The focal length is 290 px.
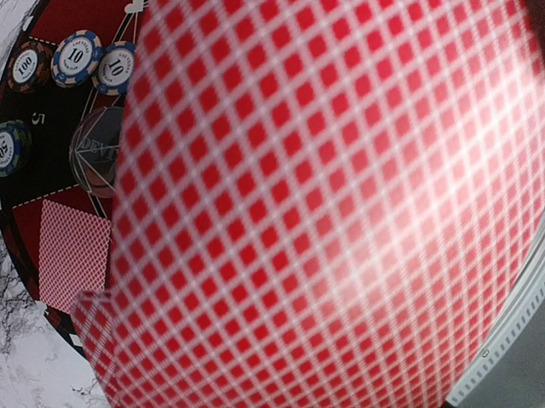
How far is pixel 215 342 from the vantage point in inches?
1.47

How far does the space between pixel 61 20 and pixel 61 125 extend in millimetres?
89

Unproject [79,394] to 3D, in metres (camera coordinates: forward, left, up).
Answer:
(0.193, 0.192, -0.180)

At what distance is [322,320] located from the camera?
37 millimetres

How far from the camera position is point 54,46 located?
14.8 cm

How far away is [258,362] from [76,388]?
0.286 metres

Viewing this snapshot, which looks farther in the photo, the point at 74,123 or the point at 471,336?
the point at 74,123

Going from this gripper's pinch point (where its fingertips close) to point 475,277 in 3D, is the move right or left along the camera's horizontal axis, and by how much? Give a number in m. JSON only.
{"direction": "right", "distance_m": 0.031}

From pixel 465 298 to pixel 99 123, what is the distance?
0.204 m

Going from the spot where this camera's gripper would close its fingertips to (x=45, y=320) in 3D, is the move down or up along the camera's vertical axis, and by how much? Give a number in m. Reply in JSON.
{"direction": "down", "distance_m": 0.042}

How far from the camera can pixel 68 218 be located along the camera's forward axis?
0.170 metres

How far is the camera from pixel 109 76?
15.7 centimetres

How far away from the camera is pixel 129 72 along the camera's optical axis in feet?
0.539

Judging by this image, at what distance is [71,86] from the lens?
14.8 centimetres

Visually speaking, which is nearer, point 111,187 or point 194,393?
point 194,393

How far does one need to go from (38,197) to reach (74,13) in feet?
0.476

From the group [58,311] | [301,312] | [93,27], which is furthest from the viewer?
[58,311]

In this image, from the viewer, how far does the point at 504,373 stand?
257mm

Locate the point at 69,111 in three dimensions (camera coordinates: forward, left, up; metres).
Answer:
(0.159, 0.148, 0.070)

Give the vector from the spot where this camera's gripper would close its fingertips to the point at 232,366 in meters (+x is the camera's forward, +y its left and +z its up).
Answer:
(-0.054, 0.008, 0.029)

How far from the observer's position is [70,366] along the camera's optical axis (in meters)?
0.188

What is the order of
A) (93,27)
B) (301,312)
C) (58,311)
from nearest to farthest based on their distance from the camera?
(301,312) < (93,27) < (58,311)

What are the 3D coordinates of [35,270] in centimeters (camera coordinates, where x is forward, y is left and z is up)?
(17.1, 19.5, -4.9)

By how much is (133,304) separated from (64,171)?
19.0 cm

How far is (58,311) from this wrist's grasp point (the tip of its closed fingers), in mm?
201

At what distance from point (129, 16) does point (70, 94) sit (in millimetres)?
70
